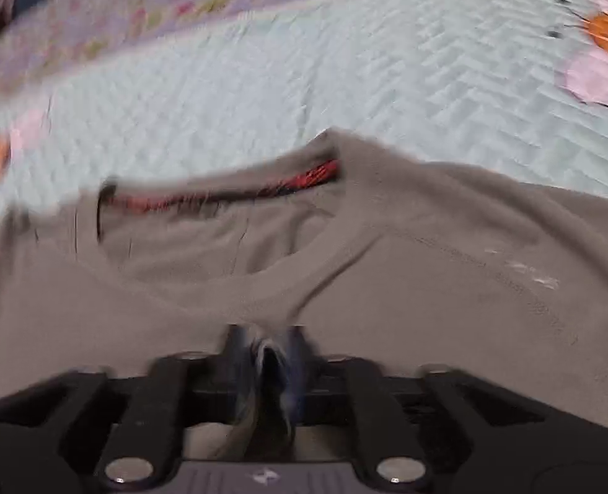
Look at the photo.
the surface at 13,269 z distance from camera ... 22.6 cm
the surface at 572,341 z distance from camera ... 12.8 cm
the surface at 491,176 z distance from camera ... 17.4 cm
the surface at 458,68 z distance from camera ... 25.2 cm
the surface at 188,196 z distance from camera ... 22.9 cm
